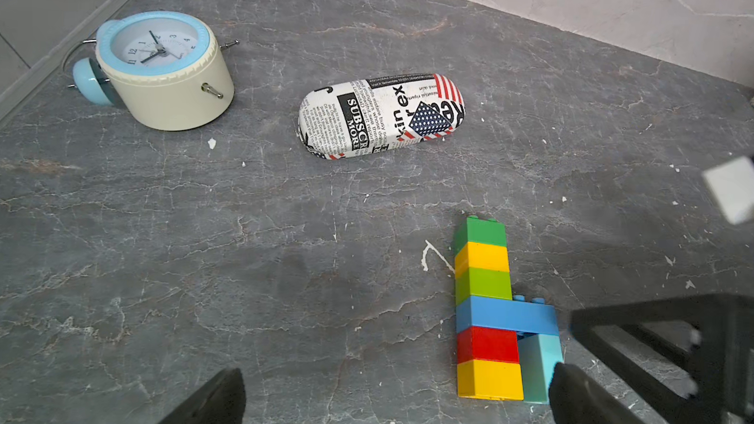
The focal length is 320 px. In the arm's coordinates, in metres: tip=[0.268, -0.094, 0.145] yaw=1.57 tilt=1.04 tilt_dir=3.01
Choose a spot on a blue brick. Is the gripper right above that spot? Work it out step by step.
Blue brick: pixel (489, 313)
Where the gripper would land: (354, 407)
Offset right in the image ≈ 0.085 m
Offset up in the image ≈ 0.051 m
Image right, in the arm's axes = (cos(yaw), sin(yaw)) = (cos(1.57), sin(1.57)) = (0.001, 1.000)
Image up, in the arm's axes = (-sin(yaw), cos(yaw)) = (-1.000, 0.001)
Move = offset right × image right + offset up × image up = 0.085 × (0.001, 1.000) + 0.051 × (-1.000, 0.001) = (-0.051, 0.085) m
Target = tip + move = (0.268, -0.094) + (-0.051, 0.085) = (0.217, -0.009) m
Distance to move = √((-0.051)² + 0.085²) = 0.099 m
Lined up (within 0.02 m)? 0.099 ≥ 0.02, so no
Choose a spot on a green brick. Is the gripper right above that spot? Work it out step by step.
Green brick: pixel (480, 281)
Where the gripper would land: (354, 407)
Offset right in the image ≈ 0.081 m
Offset up in the image ≈ 0.072 m
Image right, in the arm's axes = (cos(yaw), sin(yaw)) = (cos(1.57), sin(1.57)) = (0.001, 1.000)
Image up, in the arm's axes = (-sin(yaw), cos(yaw)) = (-1.000, 0.001)
Move = offset right × image right + offset up × image up = 0.081 × (0.001, 1.000) + 0.072 × (-1.000, 0.001) = (-0.072, 0.081) m
Target = tip + move = (0.268, -0.094) + (-0.072, 0.081) = (0.196, -0.013) m
Distance to move = √((-0.072)² + 0.081²) = 0.108 m
Lined up (within 0.02 m)? 0.108 ≥ 0.02, so no
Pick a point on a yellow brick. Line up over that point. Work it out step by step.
Yellow brick: pixel (489, 380)
Where the gripper would land: (354, 407)
Offset right in the image ≈ 0.080 m
Offset up in the image ≈ 0.013 m
Image right, in the arm's axes = (cos(yaw), sin(yaw)) = (cos(1.57), sin(1.57)) = (0.001, 1.000)
Image up, in the arm's axes = (-sin(yaw), cos(yaw)) = (-1.000, 0.001)
Move = offset right × image right + offset up × image up = 0.080 × (0.001, 1.000) + 0.013 × (-1.000, 0.001) = (-0.013, 0.080) m
Target = tip + move = (0.268, -0.094) + (-0.013, 0.080) = (0.255, -0.014) m
Distance to move = √((-0.013)² + 0.080²) = 0.081 m
Lined up before the move (within 0.02 m)? 0.081 ≥ 0.02, so no
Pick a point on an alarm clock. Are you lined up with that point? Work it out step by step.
Alarm clock: pixel (158, 68)
Where the gripper would land: (354, 407)
Offset right in the image ≈ -0.162 m
Offset up in the image ≈ 0.200 m
Image right, in the arm's axes = (cos(yaw), sin(yaw)) = (cos(1.57), sin(1.57)) = (0.001, 1.000)
Image up, in the arm's axes = (-sin(yaw), cos(yaw)) = (-1.000, 0.001)
Move = offset right × image right + offset up × image up = -0.162 × (0.001, 1.000) + 0.200 × (-1.000, 0.001) = (-0.200, -0.162) m
Target = tip + move = (0.268, -0.094) + (-0.200, -0.162) = (0.068, -0.256) m
Distance to move = √((-0.200)² + (-0.162)²) = 0.257 m
Lined up (within 0.02 m)? 0.257 ≥ 0.02, so no
